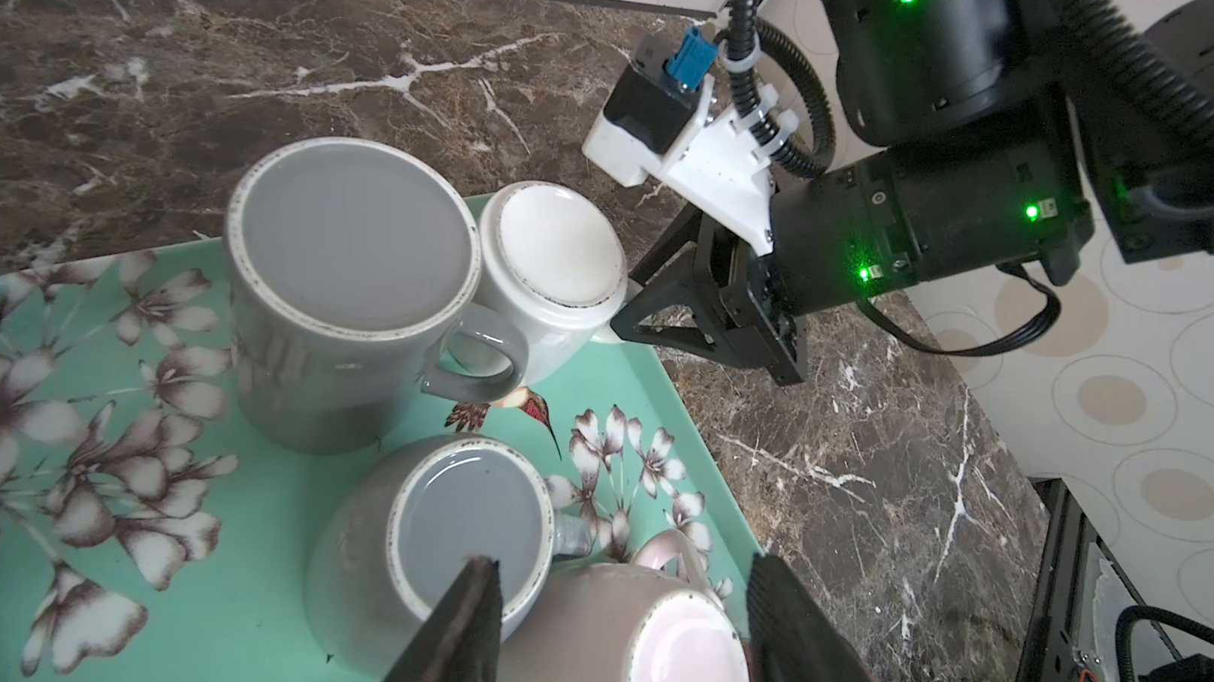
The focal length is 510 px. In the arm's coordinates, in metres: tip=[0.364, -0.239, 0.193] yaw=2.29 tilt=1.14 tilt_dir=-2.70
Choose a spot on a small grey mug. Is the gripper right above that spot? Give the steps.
Small grey mug: pixel (455, 532)
Where the gripper would land: (421, 630)
Offset right in the image ≈ -0.015 m (measured parallel to the ground, though from here the point appears right of the landing spot)
Offset up in the image ≈ 0.019 m
Image right, in the arm's axes = (cos(yaw), sin(yaw)) = (cos(2.29), sin(2.29)) = (-0.659, 0.752)
Image up, in the arm's axes = (-sin(yaw), cos(yaw)) = (-0.752, -0.659)
Move = offset right * image right + offset up * image up = -0.015 * (-0.659, 0.752) + 0.019 * (-0.752, -0.659) = (-0.004, -0.024) m
Goal = tip + move = (0.364, -0.239) + (-0.004, -0.024) = (0.360, -0.263) m
Length of the move = sqrt((-0.004)^2 + (-0.024)^2) = 0.024 m
Lined up (within 0.02 m)? 0.024 >= 0.02, so no
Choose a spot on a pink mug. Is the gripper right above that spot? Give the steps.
Pink mug: pixel (637, 659)
Where the gripper would land: (421, 630)
Offset right in the image ≈ 0.048 m
Offset up in the image ≈ -0.011 m
Image right, in the arm's axes = (cos(yaw), sin(yaw)) = (cos(2.29), sin(2.29)) = (-0.659, 0.752)
Image up, in the arm's axes = (-sin(yaw), cos(yaw)) = (-0.752, -0.659)
Move = offset right * image right + offset up * image up = 0.048 * (-0.659, 0.752) + (-0.011) * (-0.752, -0.659) = (-0.023, 0.043) m
Goal = tip + move = (0.364, -0.239) + (-0.023, 0.043) = (0.341, -0.196) m
Length of the move = sqrt((-0.023)^2 + 0.043^2) = 0.049 m
Lined up (within 0.02 m)? 0.049 >= 0.02, so no
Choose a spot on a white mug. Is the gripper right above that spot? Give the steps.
White mug: pixel (558, 254)
Where the gripper would land: (421, 630)
Offset right in the image ≈ 0.017 m
Offset up in the image ≈ 0.145 m
Image right, in the arm's axes = (cos(yaw), sin(yaw)) = (cos(2.29), sin(2.29)) = (-0.659, 0.752)
Image up, in the arm's axes = (-sin(yaw), cos(yaw)) = (-0.752, -0.659)
Move = offset right * image right + offset up * image up = 0.017 * (-0.659, 0.752) + 0.145 * (-0.752, -0.659) = (-0.120, -0.083) m
Goal = tip + move = (0.364, -0.239) + (-0.120, -0.083) = (0.244, -0.322) m
Length of the move = sqrt((-0.120)^2 + (-0.083)^2) = 0.146 m
Lined up (within 0.02 m)? 0.146 >= 0.02, so no
